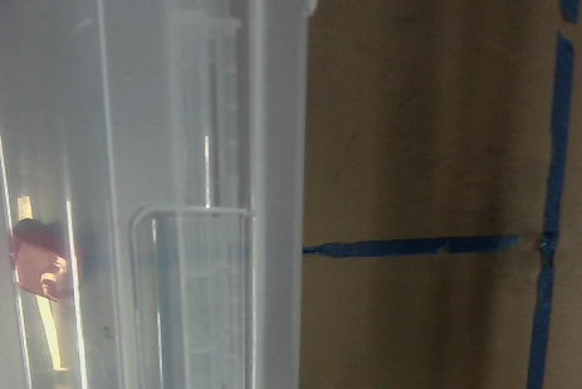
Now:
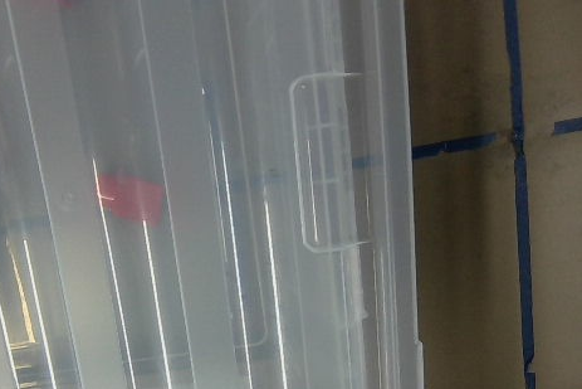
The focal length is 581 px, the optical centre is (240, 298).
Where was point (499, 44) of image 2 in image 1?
[540, 120]
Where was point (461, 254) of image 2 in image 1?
[451, 380]
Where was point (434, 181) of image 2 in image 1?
[426, 286]
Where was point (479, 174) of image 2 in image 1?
[488, 285]
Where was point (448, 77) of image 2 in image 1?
[462, 156]
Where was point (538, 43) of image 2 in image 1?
out of view
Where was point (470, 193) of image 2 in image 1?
[473, 307]
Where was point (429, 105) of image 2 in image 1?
[432, 188]
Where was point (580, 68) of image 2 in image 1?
out of view
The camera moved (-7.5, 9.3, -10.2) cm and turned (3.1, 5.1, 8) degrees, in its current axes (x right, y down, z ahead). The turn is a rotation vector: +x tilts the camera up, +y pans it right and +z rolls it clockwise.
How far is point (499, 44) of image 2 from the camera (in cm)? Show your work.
Same point in image 1: (540, 120)
Lens distortion: small
Corrected for the turn = (540, 120) rotated by (-3.1, -5.1, -8) degrees = (450, 126)
Parallax in y = 126 - 44 = 82 px
Pixels from centre = 126 - 298 = -172 px
Depth = (focal length × move down - pixels from centre × move ahead) / parallax = (581 × 9.3 - (-172) × (-10.2)) / 82 = (5403.3 - 1754.4) / 82 = 3648.9 / 82 = 44.5 cm
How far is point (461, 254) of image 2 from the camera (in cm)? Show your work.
Same point in image 1: (451, 380)
Lens distortion: small
Corrected for the turn = (451, 380) rotated by (-3.1, -5.1, -8) degrees = (407, 383)
Parallax in y = 383 - 254 = 129 px
Pixels from centre = 383 - 298 = 85 px
Depth = (focal length × move down - pixels from centre × move ahead) / parallax = (581 × 9.3 - 85 × (-10.2)) / 129 = (5403.3 - (-867)) / 129 = 6270.3 / 129 = 48.6 cm
